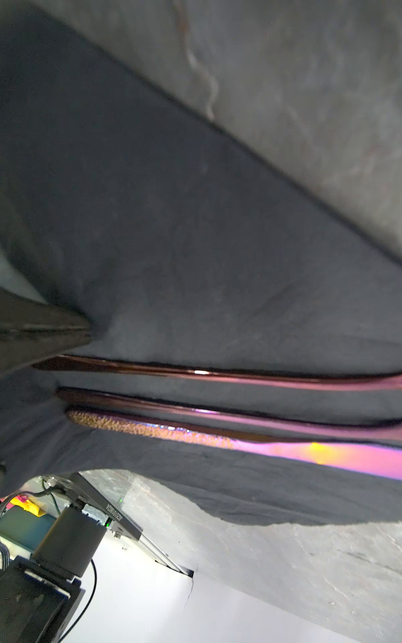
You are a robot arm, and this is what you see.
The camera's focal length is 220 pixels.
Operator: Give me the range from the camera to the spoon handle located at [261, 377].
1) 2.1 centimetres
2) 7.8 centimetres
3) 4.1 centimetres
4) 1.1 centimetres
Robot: 2
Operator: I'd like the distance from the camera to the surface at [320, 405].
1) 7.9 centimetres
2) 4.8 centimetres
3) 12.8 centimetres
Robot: 1
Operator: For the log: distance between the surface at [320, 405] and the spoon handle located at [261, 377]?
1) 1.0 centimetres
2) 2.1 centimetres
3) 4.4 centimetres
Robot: 2
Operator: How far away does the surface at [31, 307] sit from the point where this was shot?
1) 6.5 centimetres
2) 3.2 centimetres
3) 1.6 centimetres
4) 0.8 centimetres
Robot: 1
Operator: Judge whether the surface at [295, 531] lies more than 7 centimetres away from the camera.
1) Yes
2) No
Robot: 1
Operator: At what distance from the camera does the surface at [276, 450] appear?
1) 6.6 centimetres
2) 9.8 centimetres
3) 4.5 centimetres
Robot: 2
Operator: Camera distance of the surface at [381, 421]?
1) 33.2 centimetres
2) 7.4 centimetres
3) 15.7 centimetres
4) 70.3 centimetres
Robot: 2
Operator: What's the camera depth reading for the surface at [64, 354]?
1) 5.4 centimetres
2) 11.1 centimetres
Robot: 2
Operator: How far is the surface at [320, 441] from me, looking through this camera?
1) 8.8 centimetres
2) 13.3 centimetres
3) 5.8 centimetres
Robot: 1
